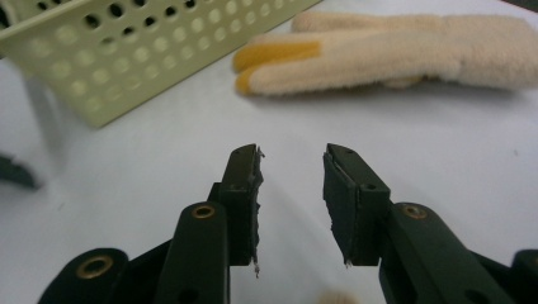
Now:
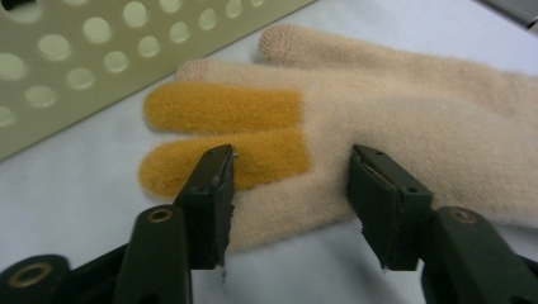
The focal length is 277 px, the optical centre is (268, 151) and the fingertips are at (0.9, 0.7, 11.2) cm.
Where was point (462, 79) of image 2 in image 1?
[417, 24]
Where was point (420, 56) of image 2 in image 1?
[391, 17]
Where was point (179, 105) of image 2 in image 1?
[252, 55]
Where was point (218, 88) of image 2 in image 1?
[273, 44]
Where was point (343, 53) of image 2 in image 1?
[342, 22]
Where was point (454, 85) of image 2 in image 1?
[413, 28]
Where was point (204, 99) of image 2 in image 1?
[266, 49]
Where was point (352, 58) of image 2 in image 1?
[348, 24]
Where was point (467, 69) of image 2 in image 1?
[420, 18]
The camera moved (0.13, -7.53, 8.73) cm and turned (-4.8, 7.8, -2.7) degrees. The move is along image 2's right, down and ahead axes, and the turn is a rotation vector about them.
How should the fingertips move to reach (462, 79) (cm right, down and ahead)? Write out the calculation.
Match in image 1: (417, 24)
Lens distortion: small
With the camera's turn undone = (417, 24) rotated by (4.8, -7.8, 2.7) degrees = (382, 10)
Disparity in x = 382 - 462 = -80 px
Pixels from centre = 382 - 268 = 114 px
Depth = (focal length · move right - pixels from centre · move ahead) / disparity = (277 · 0.13 - 114 · 8.73) / (-80) = (36.01 - 995.22) / (-80) = -959.21 / (-80) = 12.0 cm
Right of the camera = (x - centre x) · depth / focal length = (462 - 268) · 12.0 / 277 = 8.4 cm
Down from the camera = (y - centre y) · depth / focal length = (79 - 151) · 12.0 / 277 = -3.1 cm
From the fingertips = (right, down, depth) - fingertips = (8.4, -3.1, 12.0) - (0.9, 0.7, 11.2) = (7.5, -3.8, 0.8) cm
Would closing now pinch that exact spot? no
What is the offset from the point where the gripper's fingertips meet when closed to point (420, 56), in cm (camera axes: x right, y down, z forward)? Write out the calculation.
Match in image 1: (391, 17)
Lens distortion: small
With the camera's turn undone = (391, 17) rotated by (4.8, -7.8, 2.7) degrees = (359, 0)
Disparity in x = 359 - 420 = -61 px
Pixels from centre = 359 - 268 = 91 px
Depth = (focal length · move right - pixels from centre · move ahead) / disparity = (277 · 0.13 - 91 · 8.73) / (-61) = (36.01 - 794.43) / (-61) = -758.42 / (-61) = 12.4 cm
Right of the camera = (x - centre x) · depth / focal length = (420 - 268) · 12.4 / 277 = 6.8 cm
Down from the camera = (y - centre y) · depth / focal length = (56 - 151) · 12.4 / 277 = -4.3 cm
From the fingertips = (right, down, depth) - fingertips = (6.8, -4.3, 12.4) - (0.9, 0.7, 11.2) = (5.9, -5.0, 1.2) cm
Would closing now pinch that exact spot? no
